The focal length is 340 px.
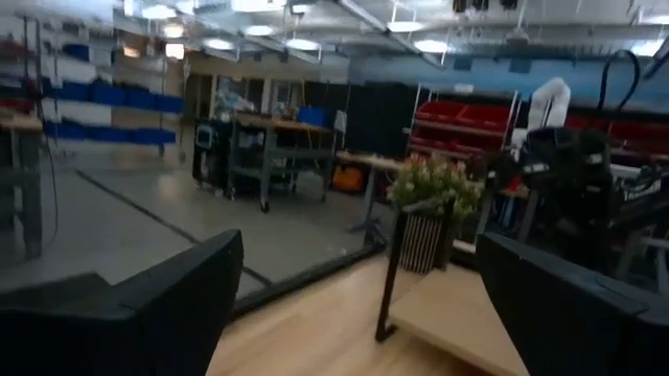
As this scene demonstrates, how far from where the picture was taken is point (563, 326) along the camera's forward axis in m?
0.073

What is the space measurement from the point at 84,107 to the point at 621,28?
6196 mm

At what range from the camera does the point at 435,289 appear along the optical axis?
513mm

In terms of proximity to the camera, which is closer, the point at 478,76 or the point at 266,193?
the point at 266,193

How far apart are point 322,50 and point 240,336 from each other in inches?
206.11

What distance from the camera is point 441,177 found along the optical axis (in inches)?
25.73

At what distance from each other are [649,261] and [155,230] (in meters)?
3.732

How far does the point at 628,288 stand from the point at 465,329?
394mm

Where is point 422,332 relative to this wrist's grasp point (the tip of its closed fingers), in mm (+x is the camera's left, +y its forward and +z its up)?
(-93, 296, -151)

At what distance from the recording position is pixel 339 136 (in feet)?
14.641

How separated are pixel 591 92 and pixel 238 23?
4.703 metres

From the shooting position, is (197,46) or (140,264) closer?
(140,264)

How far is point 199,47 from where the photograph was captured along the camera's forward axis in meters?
4.916

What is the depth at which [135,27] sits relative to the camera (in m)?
4.335

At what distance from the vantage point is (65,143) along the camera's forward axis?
13.324ft

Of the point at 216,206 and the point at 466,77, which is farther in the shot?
the point at 466,77

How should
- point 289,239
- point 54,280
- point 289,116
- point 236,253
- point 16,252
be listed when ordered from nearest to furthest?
1. point 236,253
2. point 54,280
3. point 16,252
4. point 289,239
5. point 289,116

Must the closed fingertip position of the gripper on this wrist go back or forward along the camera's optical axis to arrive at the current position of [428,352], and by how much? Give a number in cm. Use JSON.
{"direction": "forward", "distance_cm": 32.4}

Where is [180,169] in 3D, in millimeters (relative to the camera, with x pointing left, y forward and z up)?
(2392, 5160, 330)

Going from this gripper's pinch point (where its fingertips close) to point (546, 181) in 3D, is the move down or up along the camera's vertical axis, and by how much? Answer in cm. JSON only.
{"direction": "up", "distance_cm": 3.5}

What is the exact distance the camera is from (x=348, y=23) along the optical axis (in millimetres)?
4788

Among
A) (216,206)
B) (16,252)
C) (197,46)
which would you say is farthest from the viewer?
(197,46)

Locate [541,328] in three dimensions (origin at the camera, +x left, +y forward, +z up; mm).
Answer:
(-49, 80, -33)

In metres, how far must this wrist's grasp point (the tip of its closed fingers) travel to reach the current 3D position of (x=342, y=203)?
4.711

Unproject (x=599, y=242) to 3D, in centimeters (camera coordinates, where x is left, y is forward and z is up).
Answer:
(-46.5, 59.3, -9.1)

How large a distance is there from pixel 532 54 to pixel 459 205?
4.602 meters

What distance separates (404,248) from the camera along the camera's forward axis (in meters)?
0.689
